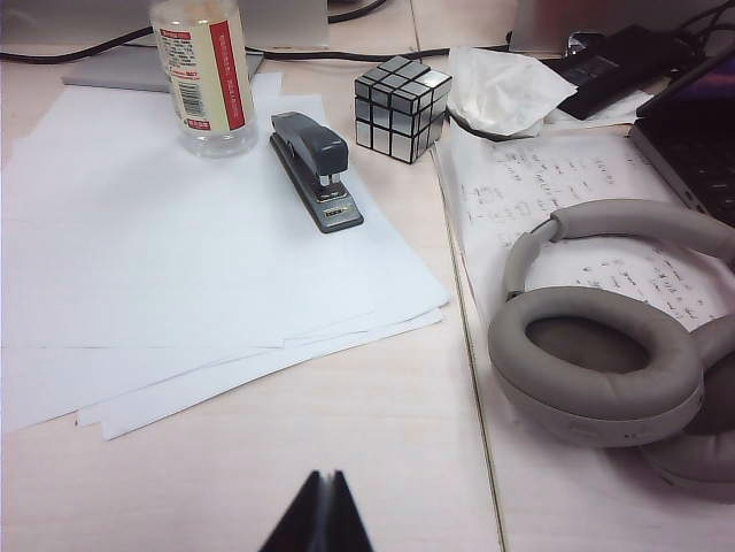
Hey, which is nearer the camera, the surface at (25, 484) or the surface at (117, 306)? The surface at (25, 484).
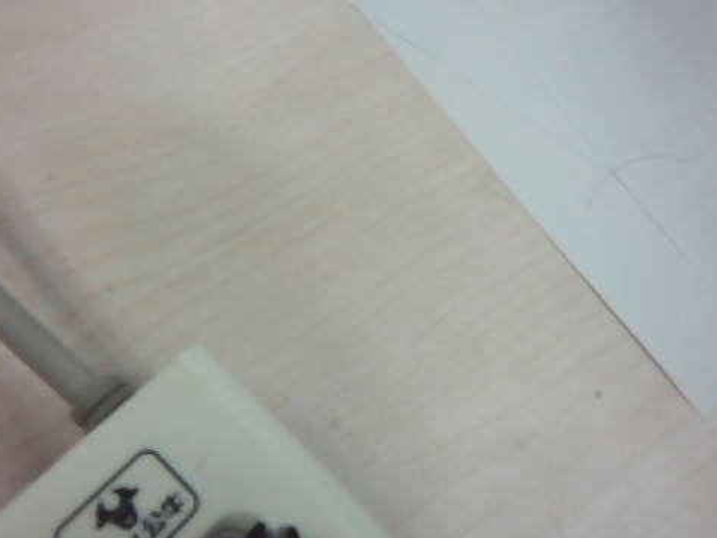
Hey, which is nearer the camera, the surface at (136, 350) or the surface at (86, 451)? The surface at (86, 451).
